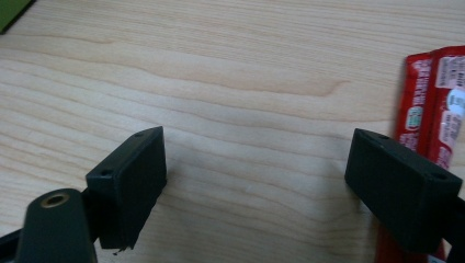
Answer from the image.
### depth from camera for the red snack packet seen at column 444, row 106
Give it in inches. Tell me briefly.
4.1in from the camera.

